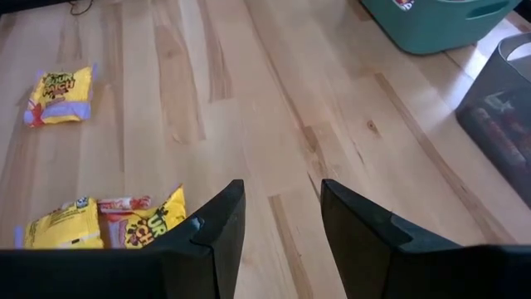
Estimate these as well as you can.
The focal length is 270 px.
hey, in this photo is the yellow packet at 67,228 on the left or right side of the grey bin at 493,113?
Options: right | left
left
Moving the grey bin at 493,113 toward the yellow packet: up or down, as seen in the picture?
Options: up | down
down
